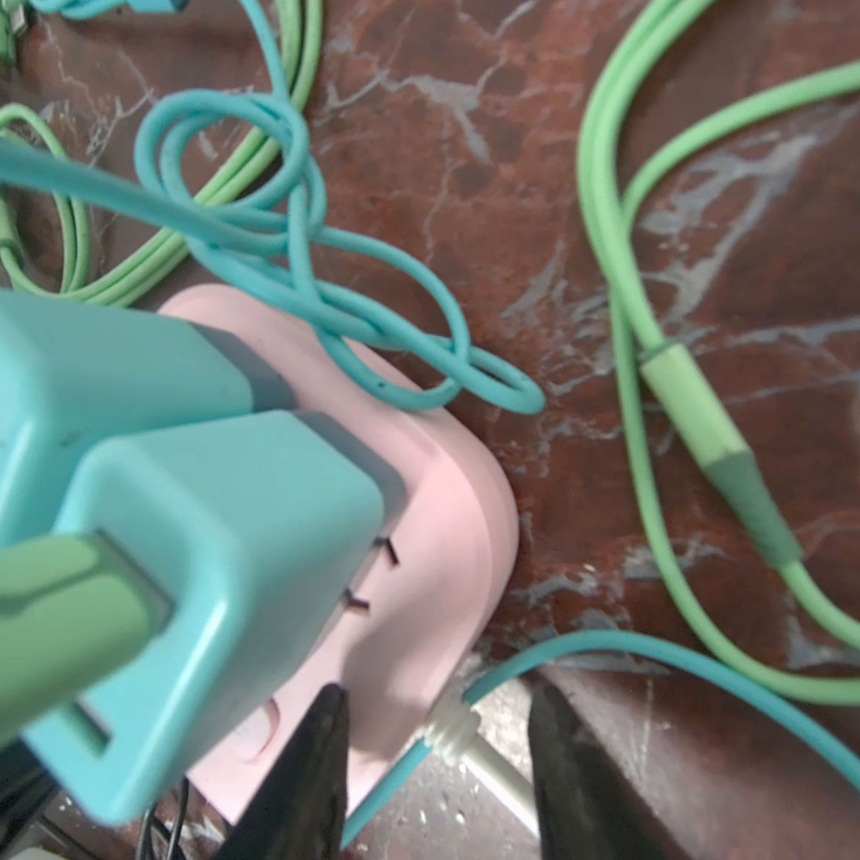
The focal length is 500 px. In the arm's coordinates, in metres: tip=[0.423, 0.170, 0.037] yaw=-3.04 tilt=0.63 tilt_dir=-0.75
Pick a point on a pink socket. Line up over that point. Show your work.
Pink socket: pixel (434, 469)
Where the gripper would land: (428, 706)
Error right in the picture ≈ 0.002 m
Error up in the picture ≈ 0.043 m
Picture right, in the arm's axes = (cos(yaw), sin(yaw)) = (cos(-3.04), sin(-3.04)) = (-0.995, -0.101)
Picture up, in the arm's axes = (-sin(yaw), cos(yaw)) = (0.101, -0.995)
Move = error right · picture right + error up · picture up = 0.002 · (-0.995, -0.101) + 0.043 · (0.101, -0.995) = (0.002, -0.043) m
Goal = tip + move = (0.423, 0.170) + (0.002, -0.043) = (0.425, 0.127) m
Distance to move = √(0.002² + (-0.043)²) = 0.043 m
Lined up already (within 0.02 m)? 0.043 ≥ 0.02, so no
